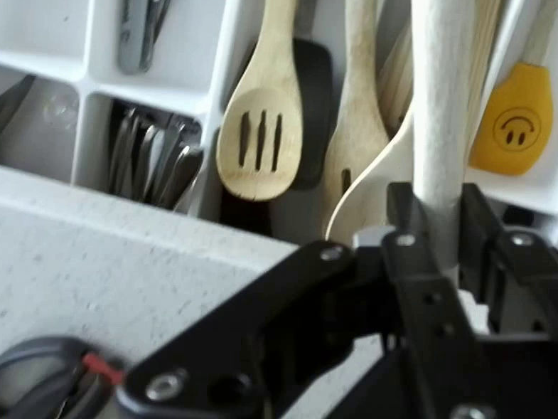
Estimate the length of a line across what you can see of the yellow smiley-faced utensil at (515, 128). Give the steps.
True size ~ 8.8 cm
Edges: (500, 174), (537, 65)
Apparent size = sqrt((537 - 500)**2 + (174 - 65)**2) = 115 px
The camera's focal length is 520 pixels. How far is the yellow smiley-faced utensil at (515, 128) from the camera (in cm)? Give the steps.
Depth = focal length * true size / apparent size = 520 * 8.8 / 115 = 39.8 cm
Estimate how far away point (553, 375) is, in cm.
8.7
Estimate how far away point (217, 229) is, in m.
0.320
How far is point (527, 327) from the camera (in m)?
0.108
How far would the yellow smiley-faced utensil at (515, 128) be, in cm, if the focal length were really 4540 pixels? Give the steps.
Depth = focal length * true size / apparent size = 4540 * 8.8 / 115 = 347.4 cm
